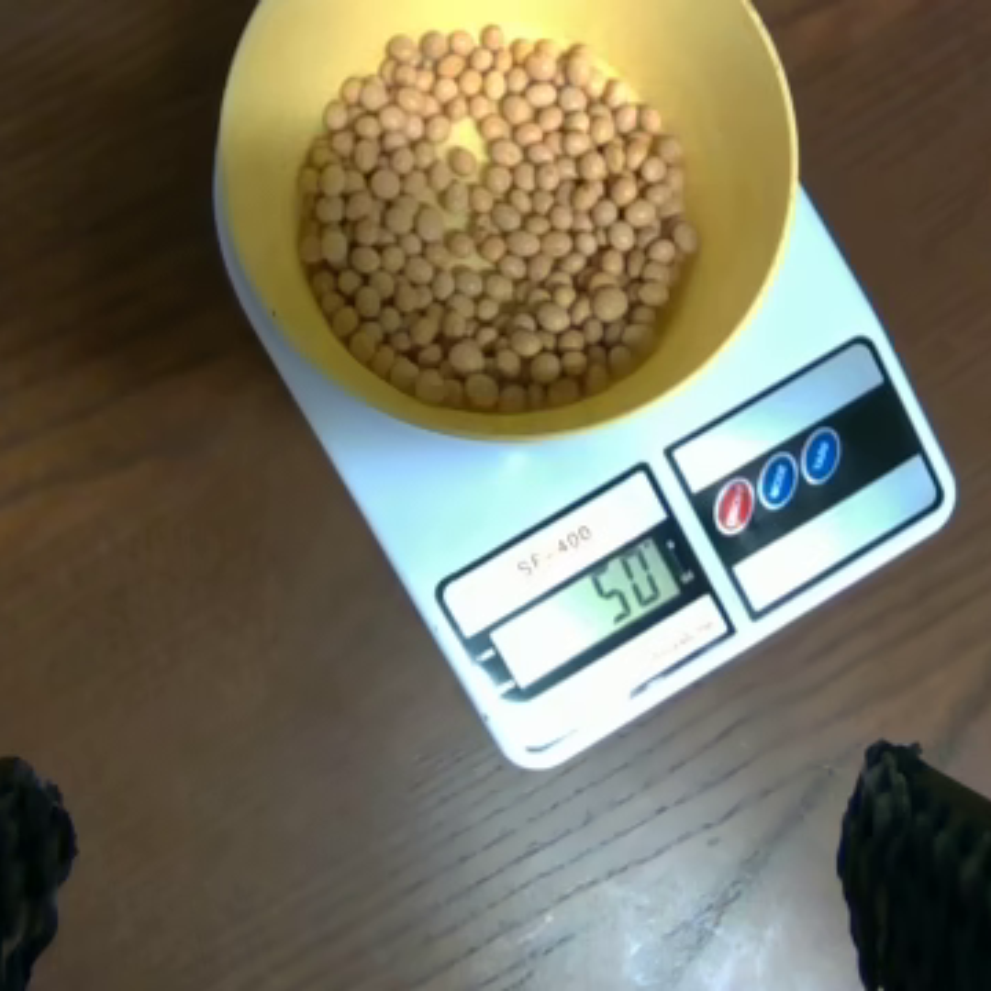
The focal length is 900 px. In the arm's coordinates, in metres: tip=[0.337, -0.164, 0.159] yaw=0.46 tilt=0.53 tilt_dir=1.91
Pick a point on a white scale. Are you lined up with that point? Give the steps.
White scale: pixel (397, 510)
Where the gripper would land: (419, 655)
Gap right in the picture ~ -0.007 m
Gap up in the picture ~ 0.040 m
Picture right, in the arm's axes = (cos(yaw), sin(yaw)) = (cos(0.46), sin(0.46)) = (0.896, 0.444)
Picture up, in the arm's axes = (-sin(yaw), cos(yaw)) = (-0.444, 0.896)
Move = gap right * picture right + gap up * picture up = -0.007 * (0.896, 0.444) + 0.040 * (-0.444, 0.896) = (-0.024, 0.033) m
New position = tip + move = (0.337, -0.164) + (-0.024, 0.033) = (0.313, -0.131) m
Length of the move = sqrt((-0.024)**2 + 0.033**2) = 0.041 m
Lined up (within 0.02 m)? 0.041 >= 0.02, so no
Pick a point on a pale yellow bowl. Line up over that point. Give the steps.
Pale yellow bowl: pixel (758, 166)
Where the gripper would land: (419, 655)
Gap right in the picture ~ 0.072 m
Gap up in the picture ~ 0.115 m
Picture right, in the arm's axes = (cos(yaw), sin(yaw)) = (cos(0.46), sin(0.46)) = (0.896, 0.444)
Picture up, in the arm's axes = (-sin(yaw), cos(yaw)) = (-0.444, 0.896)
Move = gap right * picture right + gap up * picture up = 0.072 * (0.896, 0.444) + 0.115 * (-0.444, 0.896) = (0.013, 0.135) m
New position = tip + move = (0.337, -0.164) + (0.013, 0.135) = (0.350, -0.029) m
Length of the move = sqrt(0.013**2 + 0.135**2) = 0.136 m
Lined up before the move (within 0.02 m)? 0.136 >= 0.02, so no
